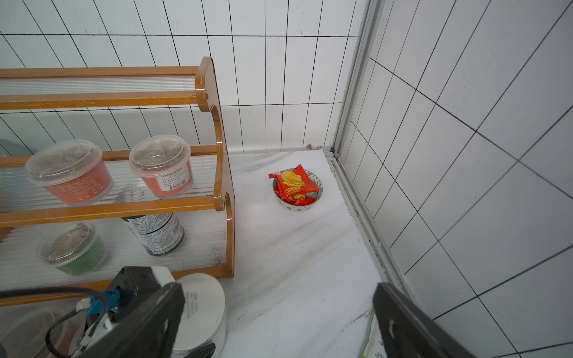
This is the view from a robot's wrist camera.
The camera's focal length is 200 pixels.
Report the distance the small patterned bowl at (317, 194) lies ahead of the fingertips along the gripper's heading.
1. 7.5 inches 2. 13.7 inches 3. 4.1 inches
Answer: 2. 13.7 inches
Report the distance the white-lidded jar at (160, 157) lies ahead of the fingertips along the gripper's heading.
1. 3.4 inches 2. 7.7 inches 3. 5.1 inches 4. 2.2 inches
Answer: 2. 7.7 inches
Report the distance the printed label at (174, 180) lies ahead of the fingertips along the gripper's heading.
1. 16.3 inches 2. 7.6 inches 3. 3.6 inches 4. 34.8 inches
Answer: 2. 7.6 inches
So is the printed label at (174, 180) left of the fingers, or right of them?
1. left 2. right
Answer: 1. left
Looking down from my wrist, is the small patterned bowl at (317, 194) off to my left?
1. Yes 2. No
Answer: 2. No
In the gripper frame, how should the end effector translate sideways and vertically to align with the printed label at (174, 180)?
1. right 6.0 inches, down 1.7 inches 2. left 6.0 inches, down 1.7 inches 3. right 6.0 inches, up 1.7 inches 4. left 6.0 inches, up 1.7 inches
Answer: 2. left 6.0 inches, down 1.7 inches
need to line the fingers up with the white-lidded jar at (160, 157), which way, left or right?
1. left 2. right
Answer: 1. left
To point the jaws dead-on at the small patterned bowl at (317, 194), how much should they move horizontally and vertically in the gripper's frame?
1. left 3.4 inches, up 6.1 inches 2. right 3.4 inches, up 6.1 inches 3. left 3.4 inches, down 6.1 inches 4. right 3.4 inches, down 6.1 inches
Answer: 4. right 3.4 inches, down 6.1 inches
